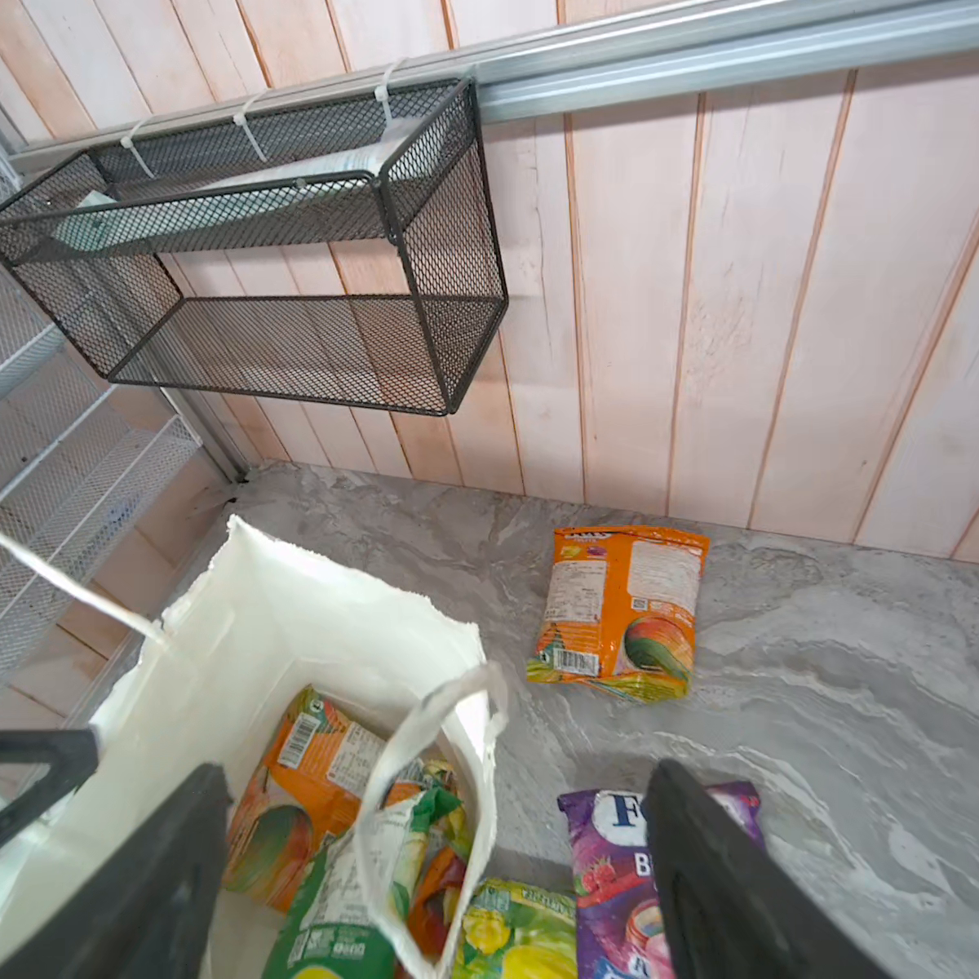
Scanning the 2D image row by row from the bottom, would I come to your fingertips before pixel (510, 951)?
No.

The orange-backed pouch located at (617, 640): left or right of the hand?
Hmm, right.

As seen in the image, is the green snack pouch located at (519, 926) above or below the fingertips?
The green snack pouch located at (519, 926) appears below the fingertips in the image.

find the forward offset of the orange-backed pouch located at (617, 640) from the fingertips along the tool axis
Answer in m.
0.281 m ahead.

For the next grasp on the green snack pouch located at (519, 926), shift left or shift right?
Right for the green snack pouch located at (519, 926).

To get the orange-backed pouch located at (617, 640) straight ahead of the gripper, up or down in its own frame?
The gripper should go down.

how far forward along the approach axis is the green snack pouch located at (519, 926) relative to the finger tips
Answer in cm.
13.1 cm in the pointing direction.

